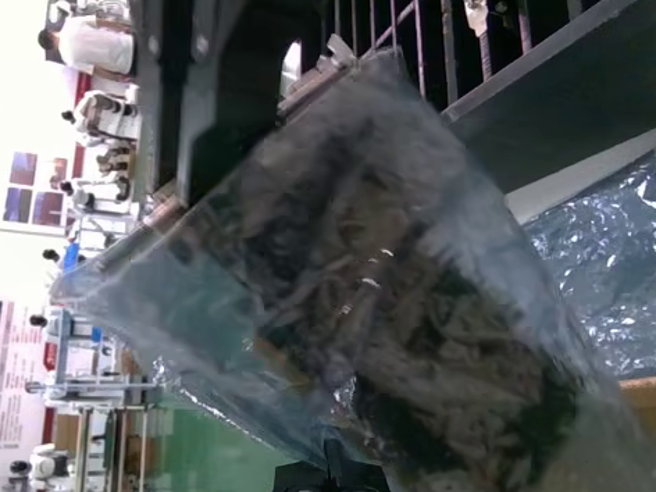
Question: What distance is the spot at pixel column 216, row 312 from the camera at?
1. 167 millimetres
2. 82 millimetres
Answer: 1. 167 millimetres

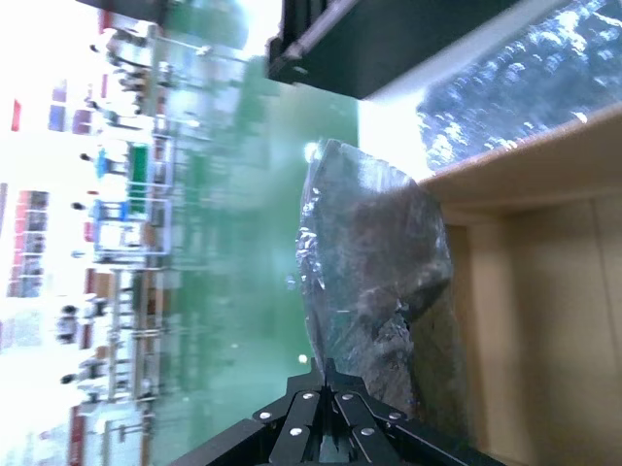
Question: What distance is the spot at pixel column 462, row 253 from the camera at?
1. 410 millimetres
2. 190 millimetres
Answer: 1. 410 millimetres

